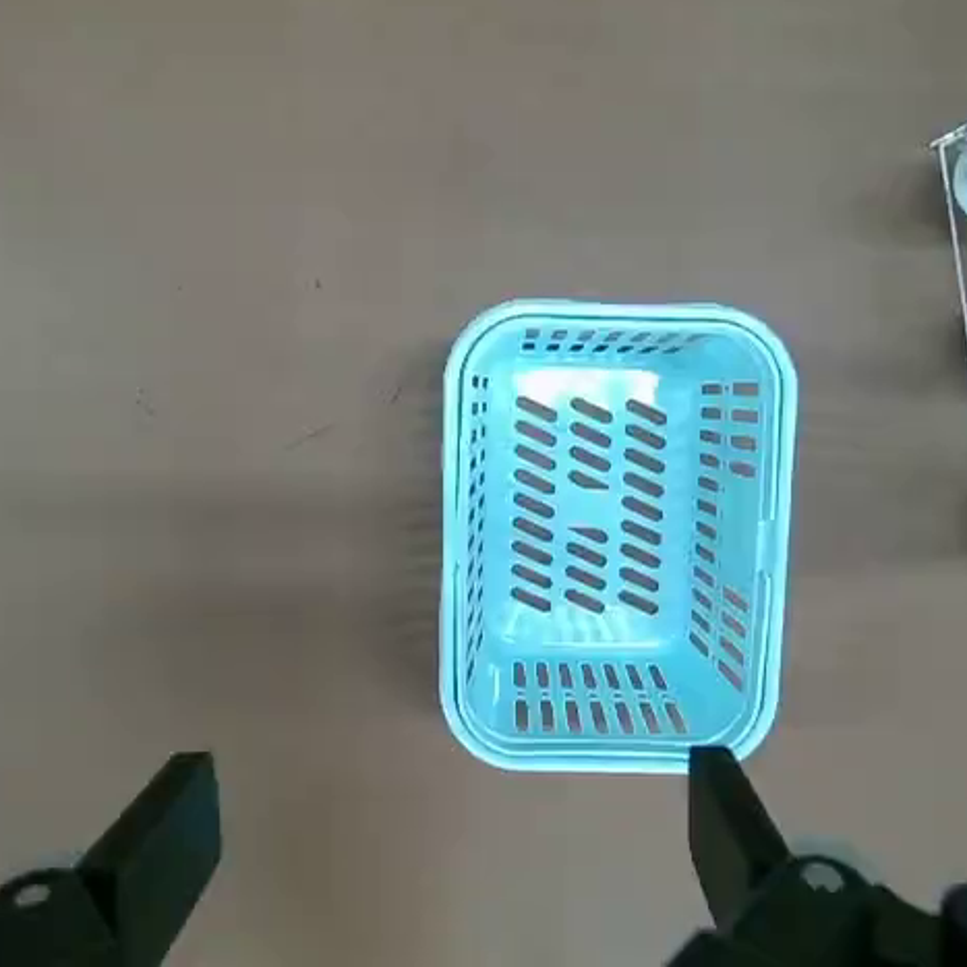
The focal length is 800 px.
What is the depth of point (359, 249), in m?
0.59
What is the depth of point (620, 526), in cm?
61.0
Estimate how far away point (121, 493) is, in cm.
60.5
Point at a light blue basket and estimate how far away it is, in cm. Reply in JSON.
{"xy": [618, 535], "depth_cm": 61.0}
